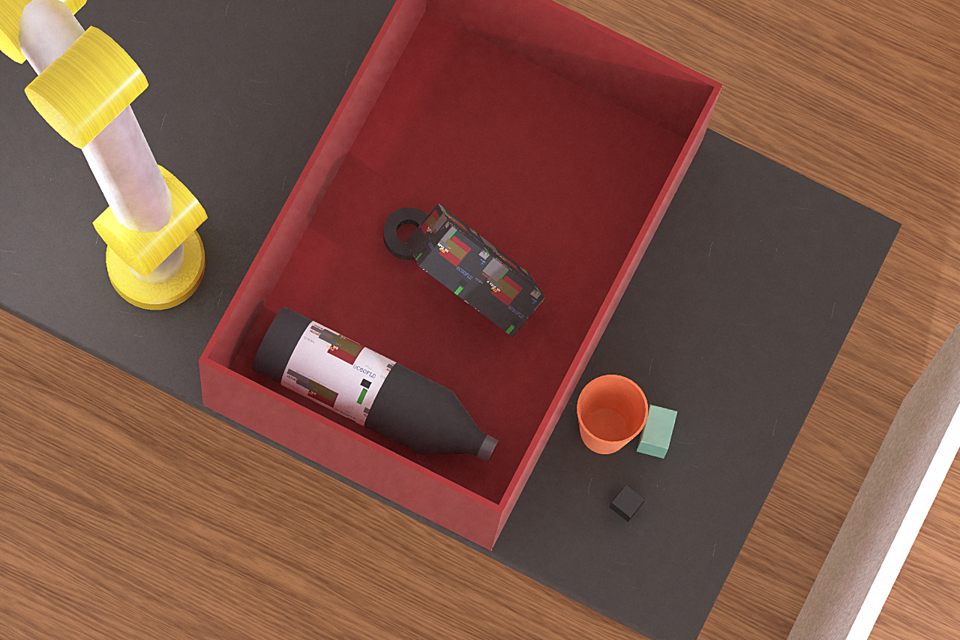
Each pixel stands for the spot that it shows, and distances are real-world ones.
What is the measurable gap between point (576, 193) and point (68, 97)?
82.0 centimetres

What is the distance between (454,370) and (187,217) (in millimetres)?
412

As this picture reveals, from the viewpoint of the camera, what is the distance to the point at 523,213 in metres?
4.319

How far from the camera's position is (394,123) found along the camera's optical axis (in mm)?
4341

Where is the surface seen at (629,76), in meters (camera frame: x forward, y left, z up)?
(4.253, -0.186, 0.303)

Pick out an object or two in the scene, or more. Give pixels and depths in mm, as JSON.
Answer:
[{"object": "box", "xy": [475, 270], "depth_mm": 4158}]

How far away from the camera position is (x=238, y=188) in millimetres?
4311

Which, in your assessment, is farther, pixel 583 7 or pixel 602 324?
pixel 583 7

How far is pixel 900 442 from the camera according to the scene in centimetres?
456.4

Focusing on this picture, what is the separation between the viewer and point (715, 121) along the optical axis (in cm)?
512.7

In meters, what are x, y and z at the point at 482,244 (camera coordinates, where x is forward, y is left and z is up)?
(4.188, -0.003, 0.092)

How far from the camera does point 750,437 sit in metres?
4.261

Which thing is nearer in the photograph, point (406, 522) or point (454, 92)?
point (454, 92)

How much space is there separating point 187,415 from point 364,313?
2.497ft

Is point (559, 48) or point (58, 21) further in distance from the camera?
point (559, 48)

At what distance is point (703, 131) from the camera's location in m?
4.271

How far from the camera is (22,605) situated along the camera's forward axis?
4879mm

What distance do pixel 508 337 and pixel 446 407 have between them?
16.0 centimetres
